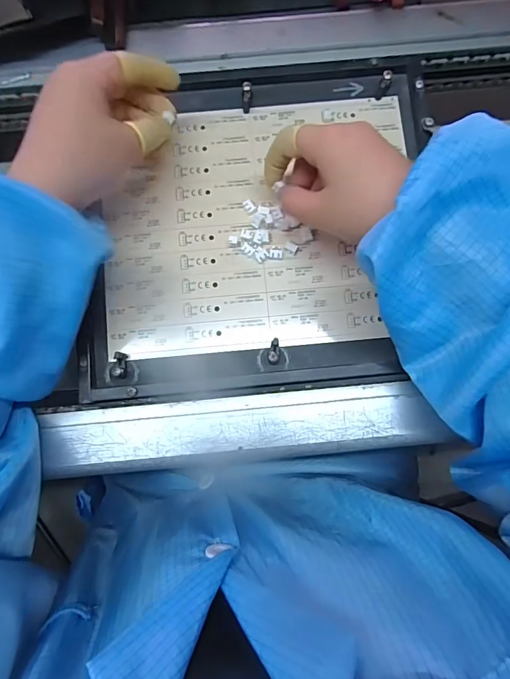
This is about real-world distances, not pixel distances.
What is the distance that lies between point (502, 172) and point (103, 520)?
0.467 meters

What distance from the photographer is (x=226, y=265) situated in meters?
0.338

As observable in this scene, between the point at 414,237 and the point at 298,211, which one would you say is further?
the point at 298,211

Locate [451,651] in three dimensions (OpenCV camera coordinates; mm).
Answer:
(94, 149, 194)

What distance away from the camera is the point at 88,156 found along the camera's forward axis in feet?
0.865

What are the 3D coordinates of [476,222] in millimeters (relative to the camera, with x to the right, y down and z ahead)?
(127, -68, 234)

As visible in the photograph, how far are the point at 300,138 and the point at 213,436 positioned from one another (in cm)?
22.0

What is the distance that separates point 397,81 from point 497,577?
1.248ft

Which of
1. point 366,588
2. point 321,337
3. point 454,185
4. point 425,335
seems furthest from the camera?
point 321,337

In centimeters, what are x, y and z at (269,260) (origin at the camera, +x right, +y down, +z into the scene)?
(1.2, -6.6, 33.5)

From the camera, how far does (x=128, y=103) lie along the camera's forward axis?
296mm

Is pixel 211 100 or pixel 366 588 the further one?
pixel 211 100

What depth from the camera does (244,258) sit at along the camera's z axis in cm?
33.8

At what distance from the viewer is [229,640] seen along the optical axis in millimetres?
217

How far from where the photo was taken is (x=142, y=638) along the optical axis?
0.204 meters

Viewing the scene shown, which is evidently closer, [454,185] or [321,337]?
[454,185]

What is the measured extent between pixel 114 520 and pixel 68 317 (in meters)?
0.255

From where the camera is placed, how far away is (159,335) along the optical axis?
0.330 meters

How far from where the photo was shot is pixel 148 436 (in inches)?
12.13

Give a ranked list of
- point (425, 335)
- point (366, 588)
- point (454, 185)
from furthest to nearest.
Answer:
1. point (425, 335)
2. point (366, 588)
3. point (454, 185)

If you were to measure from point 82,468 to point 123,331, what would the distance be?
109 millimetres

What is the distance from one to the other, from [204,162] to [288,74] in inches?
4.30

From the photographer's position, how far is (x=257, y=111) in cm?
35.6
